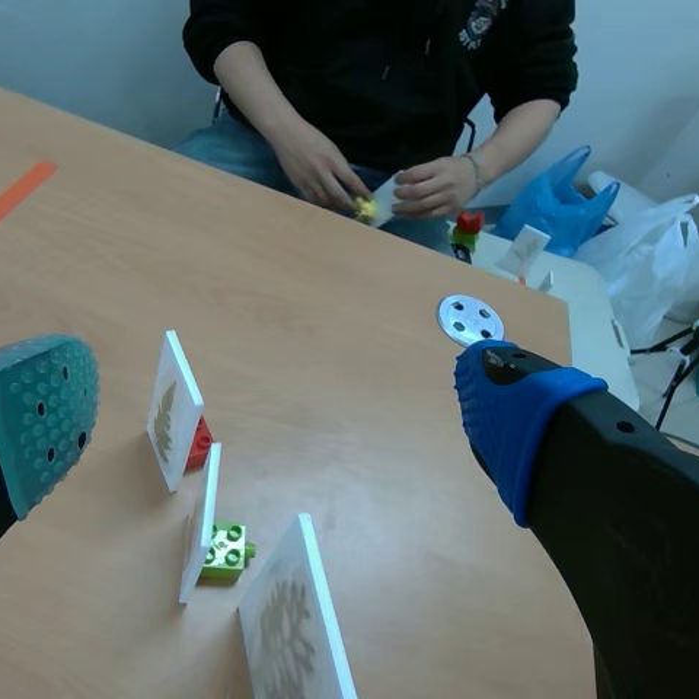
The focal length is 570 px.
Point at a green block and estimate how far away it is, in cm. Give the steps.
Position in the image: (229, 554)
Opposite edges: (224, 579), (238, 524)
Size in pixels = sqrt((238 - 224)**2 + (579 - 524)**2) = 57 px
Real size ~ 3.7 cm
Depth = focal length * real size / size in pixels = 570 * 3.7 / 57 = 37.0 cm
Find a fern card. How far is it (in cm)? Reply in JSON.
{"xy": [174, 414], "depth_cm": 37.1}
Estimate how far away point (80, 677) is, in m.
0.327
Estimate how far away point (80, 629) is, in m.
0.342
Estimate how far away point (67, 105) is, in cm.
114.7
